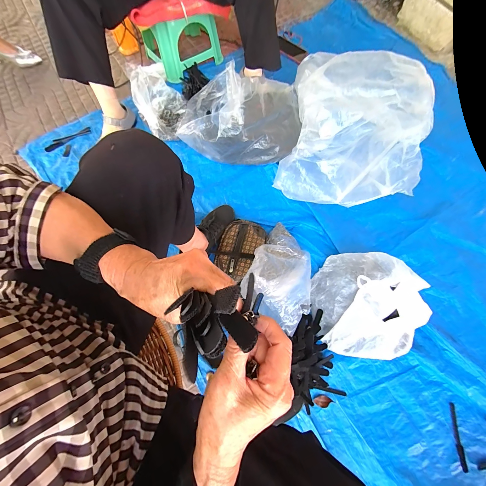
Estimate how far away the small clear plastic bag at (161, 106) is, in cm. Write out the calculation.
Opposite edges: (133, 68), (178, 139)
Physical size ≈ 31.6 cm
Apparent size = √((178 − 133)² + (139 − 68)²) = 84 px
Focal length ≈ 220 px
Depth = focal length × physical size ÷ apparent size = 220 × 31.6 ÷ 84 = 82.8 cm
